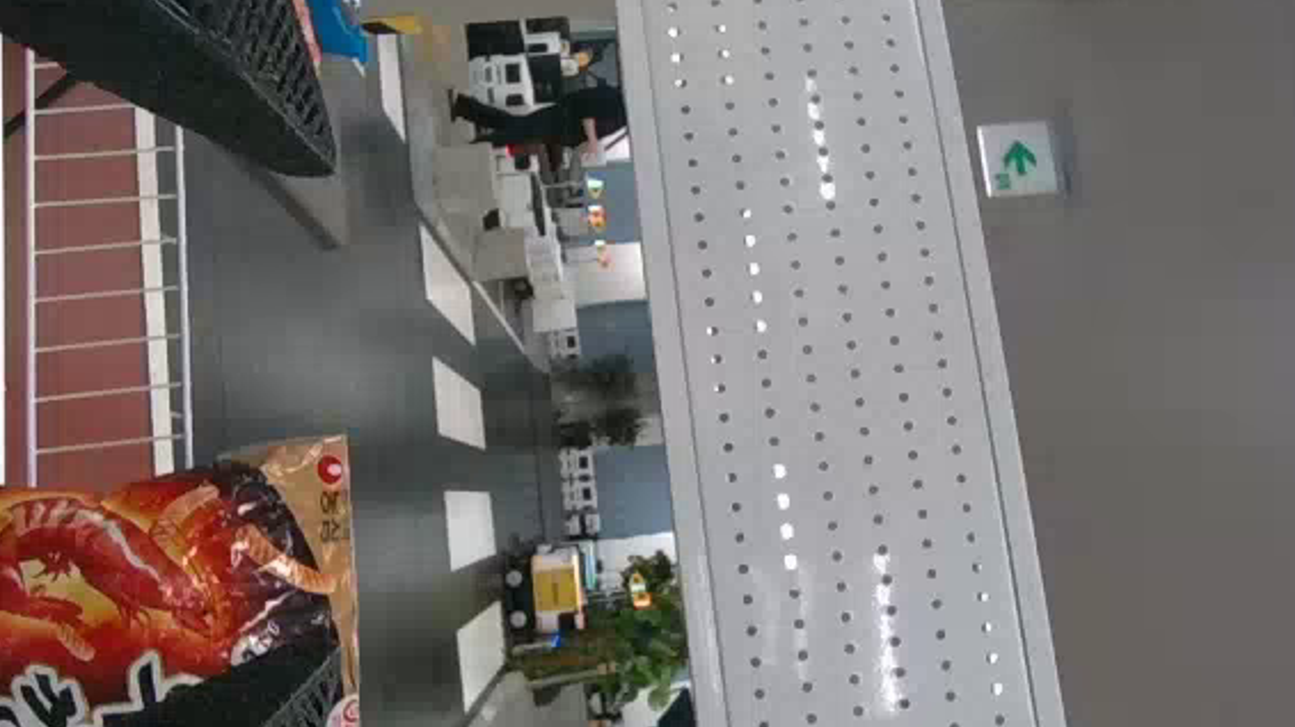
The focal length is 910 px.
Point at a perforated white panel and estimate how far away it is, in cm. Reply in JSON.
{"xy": [849, 412], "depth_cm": 48.7}
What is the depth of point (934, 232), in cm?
50.8
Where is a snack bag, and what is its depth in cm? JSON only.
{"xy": [142, 572], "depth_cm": 38.0}
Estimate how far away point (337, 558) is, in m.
0.425
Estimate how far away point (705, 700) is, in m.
0.456
